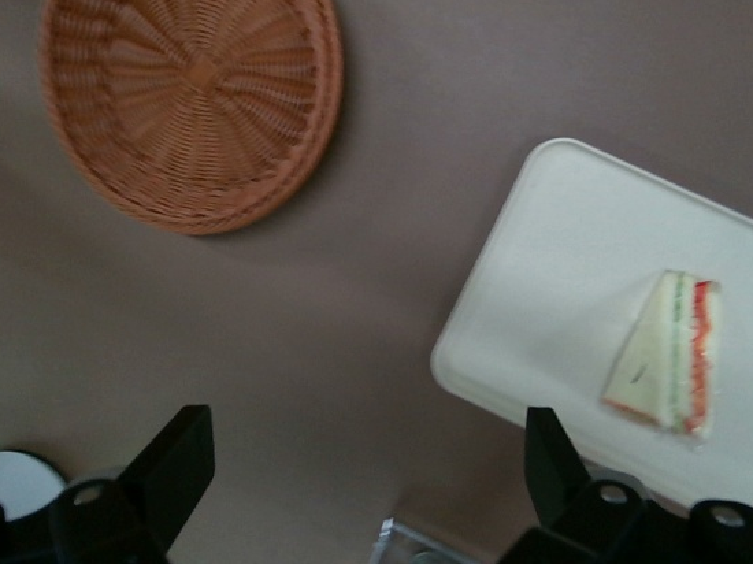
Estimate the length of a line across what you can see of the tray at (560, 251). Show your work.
Real size ≈ 26.8 cm
Opposite edges: (612, 468), (730, 209)
Apparent size = √((730 - 612)² + (468 - 209)²) = 285 px
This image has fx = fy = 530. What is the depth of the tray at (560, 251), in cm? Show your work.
Distance from the camera = focal length · real size / apparent size = 530 · 26.8 / 285 = 49.8 cm
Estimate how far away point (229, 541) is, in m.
0.60
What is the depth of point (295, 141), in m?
0.49
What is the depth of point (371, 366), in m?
0.54
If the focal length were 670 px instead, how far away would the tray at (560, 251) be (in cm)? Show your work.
Distance from the camera = focal length · real size / apparent size = 670 · 26.8 / 285 = 63.0 cm
